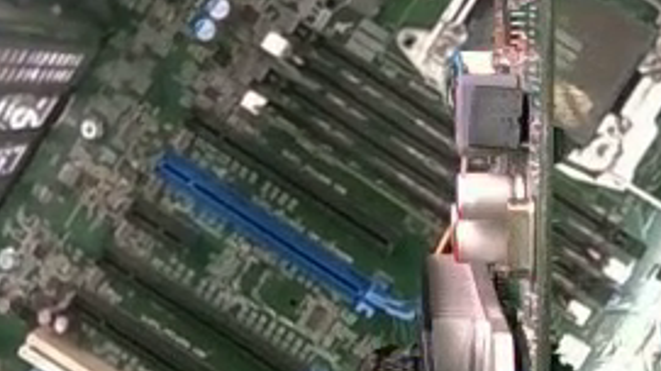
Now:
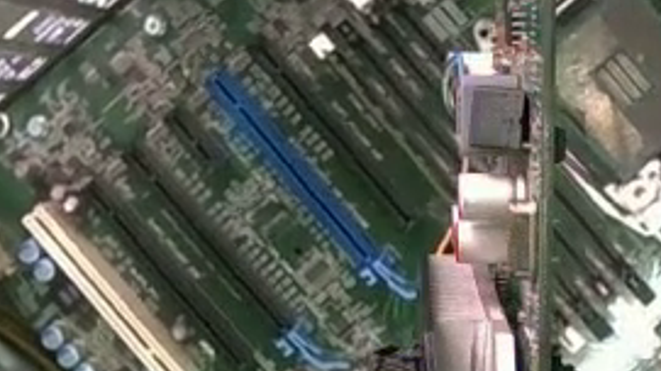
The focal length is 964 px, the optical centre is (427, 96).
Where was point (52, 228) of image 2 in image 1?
[50, 352]
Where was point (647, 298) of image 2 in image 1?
[639, 251]
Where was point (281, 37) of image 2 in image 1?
[216, 104]
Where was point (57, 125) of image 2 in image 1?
[26, 252]
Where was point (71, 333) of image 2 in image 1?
out of view
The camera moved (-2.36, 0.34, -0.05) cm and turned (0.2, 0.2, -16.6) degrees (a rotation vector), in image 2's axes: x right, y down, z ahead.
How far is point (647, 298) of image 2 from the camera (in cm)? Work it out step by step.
Match in image 1: (639, 251)
Lens distortion: small
With the camera's turn undone = (639, 251) rotated by (-0.2, -0.2, 16.6) degrees = (582, 308)
Parallax in x = 582 − 647 = -65 px
Pixels from centre = 582 − 427 = 155 px
Depth = (focal length × move right − pixels from centre × move ahead) ÷ parallax = (964 × (-2.36) − 155 × (-0.05)) ÷ (-65) = (-2275.04 − (-7.75)) ÷ (-65) = -2267.29 ÷ (-65) = 34.9 cm
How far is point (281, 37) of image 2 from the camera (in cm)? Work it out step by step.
Match in image 1: (216, 104)
Lens distortion: small
With the camera's turn undone = (216, 104) rotated by (-0.2, -0.2, 16.6) degrees = (219, 46)
Parallax in x = 219 − 281 = -62 px
Pixels from centre = 219 − 427 = -208 px
Depth = (focal length × move right − pixels from centre × move ahead) ÷ parallax = (964 × (-2.36) − (-208) × (-0.05)) ÷ (-62) = (-2275.04 − 10.4) ÷ (-62) = -2285.44 ÷ (-62) = 36.9 cm
